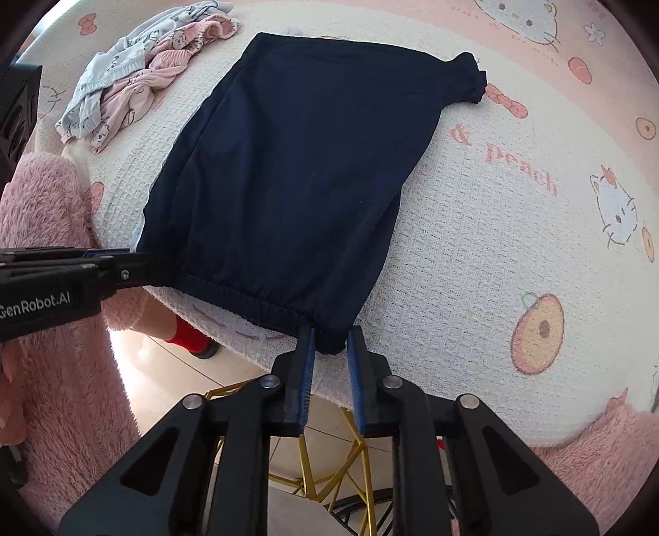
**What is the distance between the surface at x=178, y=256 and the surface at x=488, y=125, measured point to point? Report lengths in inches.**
10.4 inches

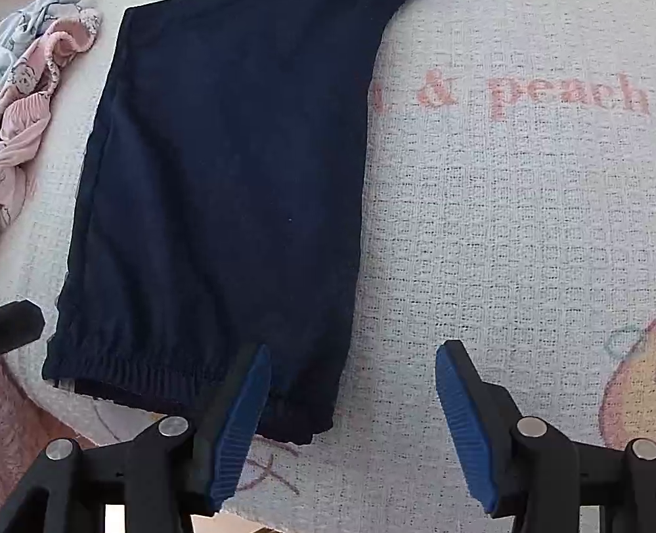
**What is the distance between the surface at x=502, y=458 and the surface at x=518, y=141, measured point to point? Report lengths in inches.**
5.2 inches

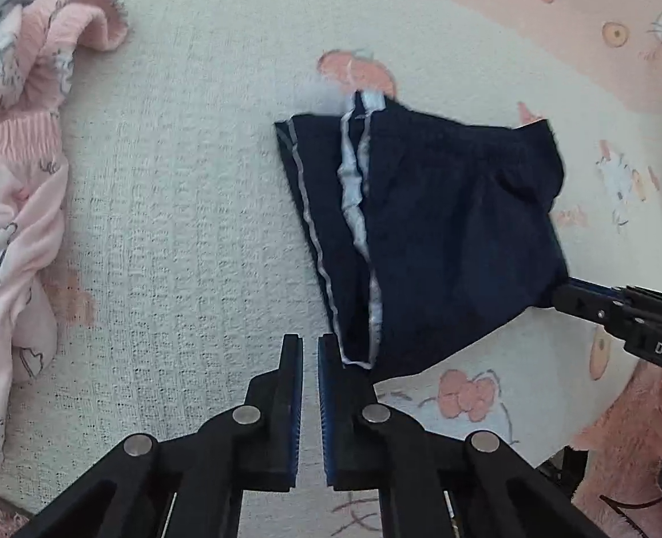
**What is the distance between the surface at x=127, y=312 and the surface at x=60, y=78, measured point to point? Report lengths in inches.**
4.9 inches

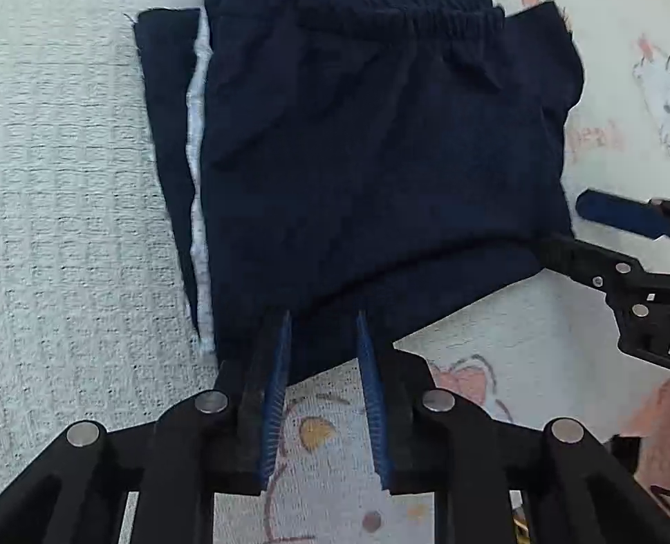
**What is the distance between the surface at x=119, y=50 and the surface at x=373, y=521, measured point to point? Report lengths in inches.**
8.6 inches

